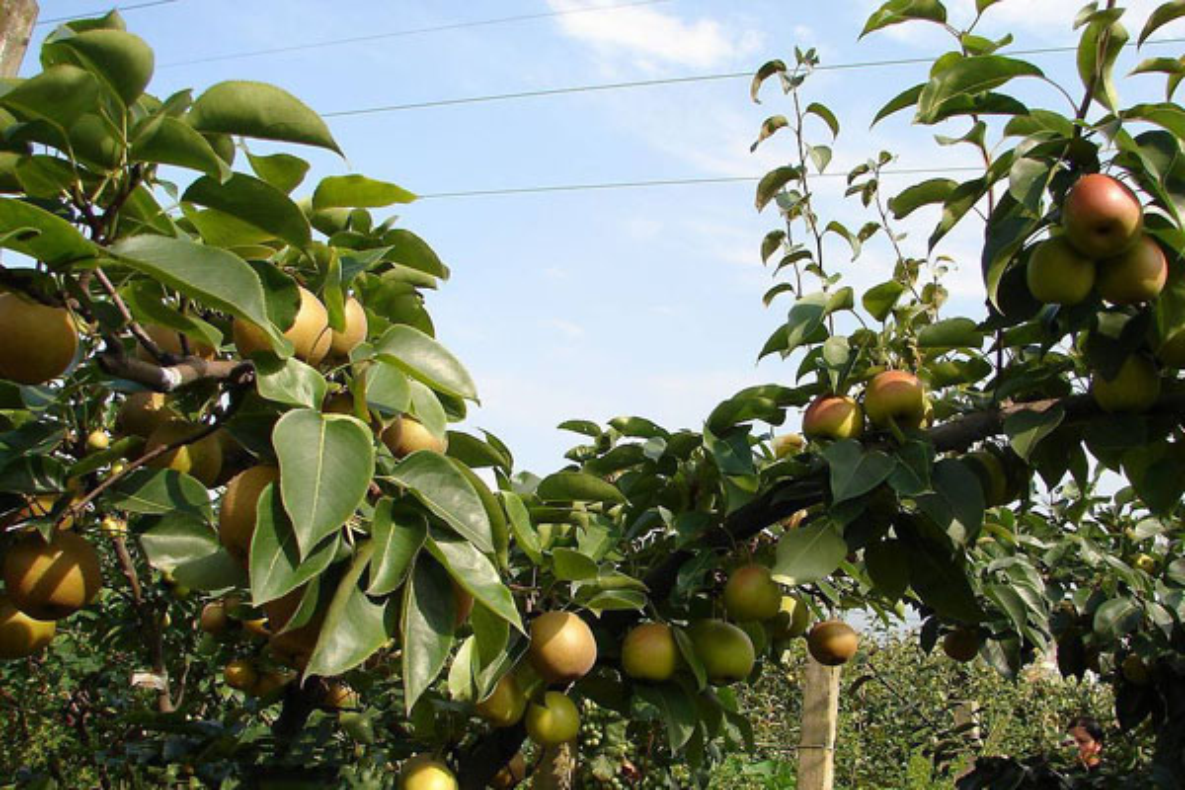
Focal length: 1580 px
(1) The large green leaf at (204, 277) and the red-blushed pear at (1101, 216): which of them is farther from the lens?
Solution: The red-blushed pear
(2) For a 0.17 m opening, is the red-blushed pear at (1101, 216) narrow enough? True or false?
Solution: True
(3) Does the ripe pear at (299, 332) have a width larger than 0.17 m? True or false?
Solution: False
